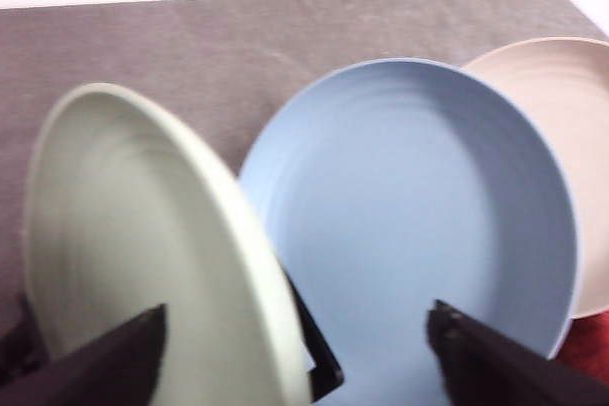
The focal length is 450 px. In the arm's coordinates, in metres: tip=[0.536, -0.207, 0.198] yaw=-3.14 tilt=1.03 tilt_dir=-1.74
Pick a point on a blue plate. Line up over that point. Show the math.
Blue plate: at (412, 235)
Spot straight below the gripper: (298, 317)
Offset right in the picture ≈ 0.078 m
Offset up in the picture ≈ 0.083 m
Picture right, in the arm's axes = (cos(yaw), sin(yaw)) = (cos(-3.14), sin(-3.14)) = (-1.000, -0.002)
Picture up, in the arm's axes = (-sin(yaw), cos(yaw)) = (0.002, -1.000)
Move = offset right · picture right + offset up · picture up = 0.078 · (-1.000, -0.002) + 0.083 · (0.002, -1.000) = (-0.078, -0.083) m
New position = tip + move = (0.536, -0.207) + (-0.078, -0.083) = (0.458, -0.290) m
Length of the move = √((-0.078)² + (-0.083)²) = 0.114 m
Lined up before the move (within 0.02 m)? 0.114 ≥ 0.02, so no
